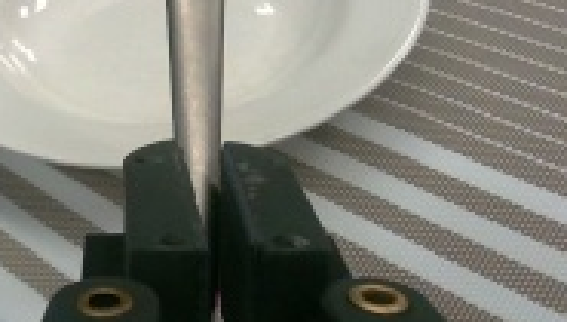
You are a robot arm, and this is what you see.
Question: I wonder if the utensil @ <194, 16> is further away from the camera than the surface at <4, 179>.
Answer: no

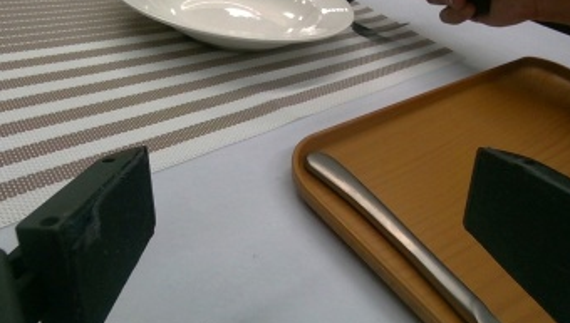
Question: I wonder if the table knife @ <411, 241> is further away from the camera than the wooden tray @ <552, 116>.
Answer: no

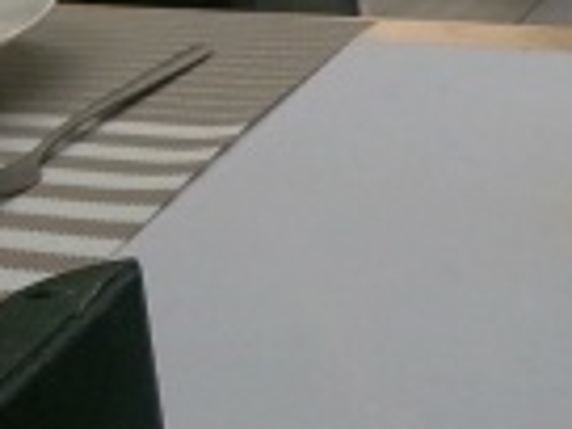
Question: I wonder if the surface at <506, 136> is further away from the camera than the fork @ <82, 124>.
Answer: no

